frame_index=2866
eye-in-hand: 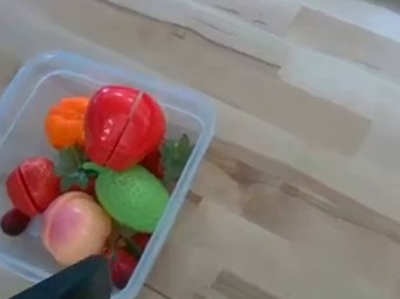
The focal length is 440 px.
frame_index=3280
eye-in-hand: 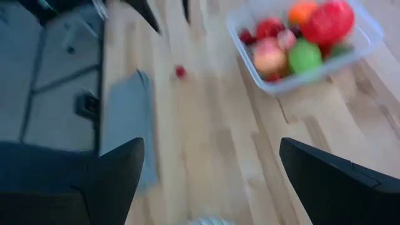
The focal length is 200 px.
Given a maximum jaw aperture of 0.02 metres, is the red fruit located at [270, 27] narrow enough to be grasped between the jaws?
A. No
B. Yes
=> A. No
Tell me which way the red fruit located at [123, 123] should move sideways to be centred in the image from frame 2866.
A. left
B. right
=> B. right
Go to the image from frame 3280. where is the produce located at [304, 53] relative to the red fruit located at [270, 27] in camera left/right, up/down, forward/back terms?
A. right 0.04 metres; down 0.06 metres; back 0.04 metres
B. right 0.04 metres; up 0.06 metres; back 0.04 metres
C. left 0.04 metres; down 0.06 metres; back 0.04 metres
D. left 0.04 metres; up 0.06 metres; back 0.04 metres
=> A. right 0.04 metres; down 0.06 metres; back 0.04 metres
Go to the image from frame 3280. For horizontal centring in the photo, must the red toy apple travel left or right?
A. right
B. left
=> B. left
